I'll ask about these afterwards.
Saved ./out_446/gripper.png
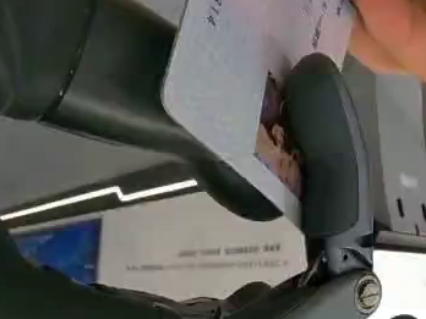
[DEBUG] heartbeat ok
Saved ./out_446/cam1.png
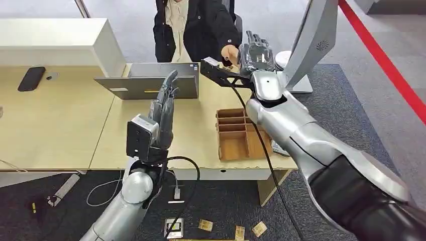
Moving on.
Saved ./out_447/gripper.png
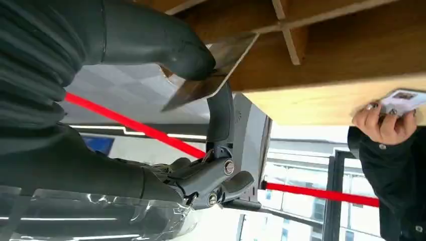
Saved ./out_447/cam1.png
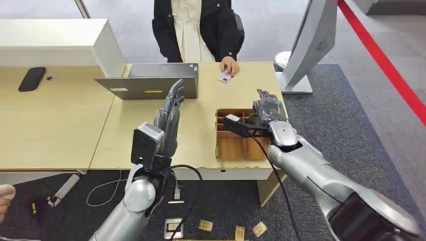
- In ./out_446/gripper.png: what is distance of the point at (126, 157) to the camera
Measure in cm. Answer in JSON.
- {"result_cm": 499}
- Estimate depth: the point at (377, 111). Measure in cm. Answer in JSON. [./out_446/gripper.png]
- {"result_cm": 127}
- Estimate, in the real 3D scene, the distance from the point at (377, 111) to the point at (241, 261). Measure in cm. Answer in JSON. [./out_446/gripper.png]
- {"result_cm": 280}
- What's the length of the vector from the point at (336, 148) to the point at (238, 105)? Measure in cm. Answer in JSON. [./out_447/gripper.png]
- {"result_cm": 239}
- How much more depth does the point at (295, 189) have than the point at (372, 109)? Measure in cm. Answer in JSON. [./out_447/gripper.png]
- {"result_cm": 102}
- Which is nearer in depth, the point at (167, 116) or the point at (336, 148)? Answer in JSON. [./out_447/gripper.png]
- {"result": "point at (336, 148)"}
